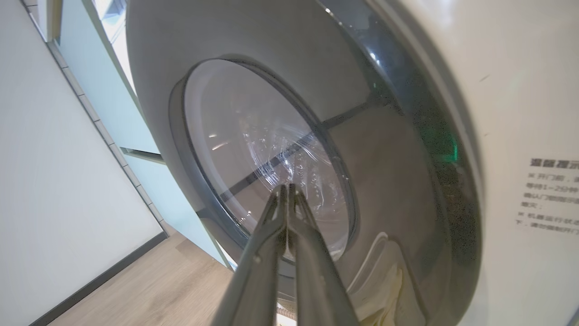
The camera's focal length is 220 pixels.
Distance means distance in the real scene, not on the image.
Question: How much is the distance from the point at [109, 283] to the point at [528, 199]?
Answer: 123.1 centimetres or so.

Question: What's the depth of the point at [109, 283] in this frame?
Answer: The camera is 86.6 centimetres from the point at [109, 283].

Question: Any idea how far the point at [185, 248] is from the point at [181, 264]?
Answer: Close to 8.9 centimetres.

Question: Distance of the point at [528, 199] from the lens?
Answer: It's 10.7 centimetres away.

